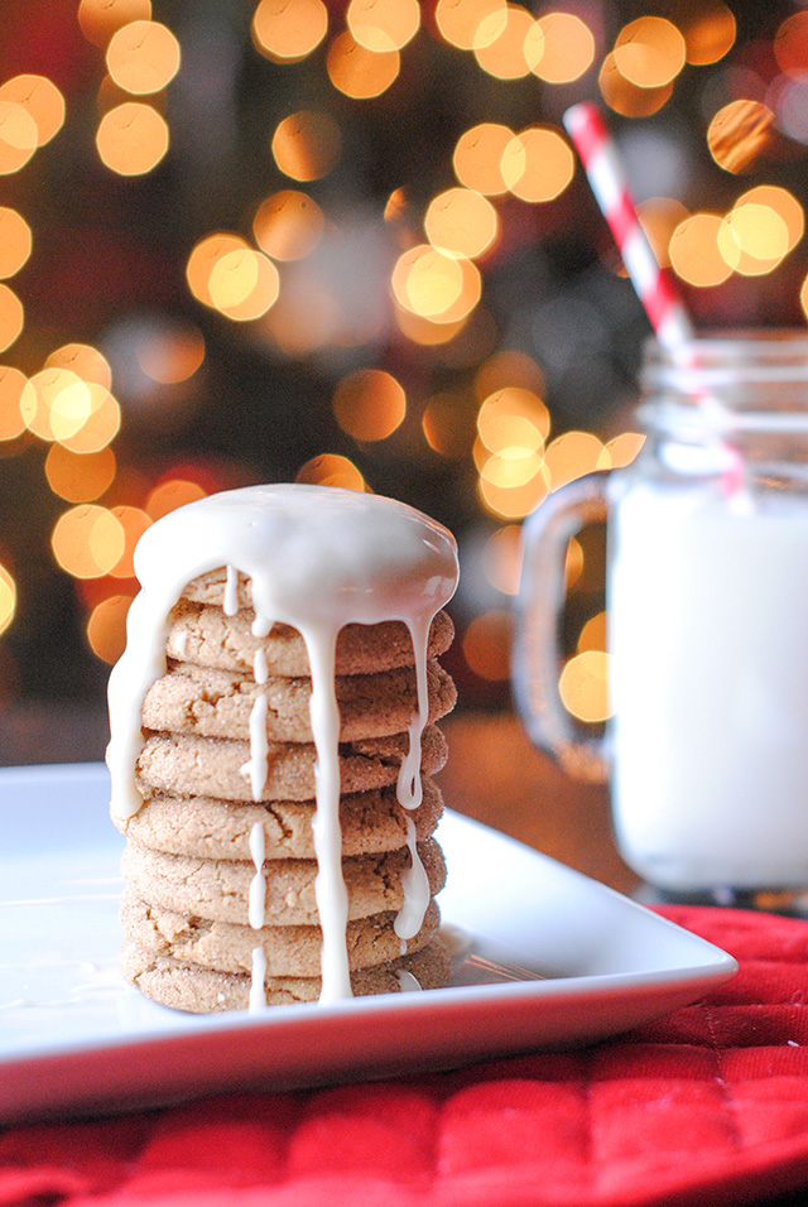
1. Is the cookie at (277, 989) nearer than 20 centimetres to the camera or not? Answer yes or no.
no
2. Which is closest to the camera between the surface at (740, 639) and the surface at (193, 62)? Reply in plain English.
Closer: the surface at (740, 639)
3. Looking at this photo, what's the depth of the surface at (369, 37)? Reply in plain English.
Depth: 72.6 centimetres.
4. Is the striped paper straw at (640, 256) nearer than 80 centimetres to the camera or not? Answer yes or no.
yes
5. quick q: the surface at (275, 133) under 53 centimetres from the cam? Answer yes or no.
no
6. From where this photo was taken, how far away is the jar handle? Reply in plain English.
It's roughly 52.7 centimetres from the lens.
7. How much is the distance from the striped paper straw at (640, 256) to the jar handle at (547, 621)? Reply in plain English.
Approximately 9.8 centimetres.
